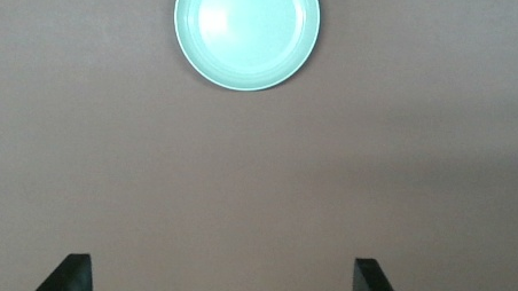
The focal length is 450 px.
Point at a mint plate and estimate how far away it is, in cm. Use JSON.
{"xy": [248, 16], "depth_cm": 63.0}
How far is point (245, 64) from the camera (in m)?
0.64
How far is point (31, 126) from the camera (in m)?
0.67
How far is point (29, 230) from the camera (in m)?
0.69
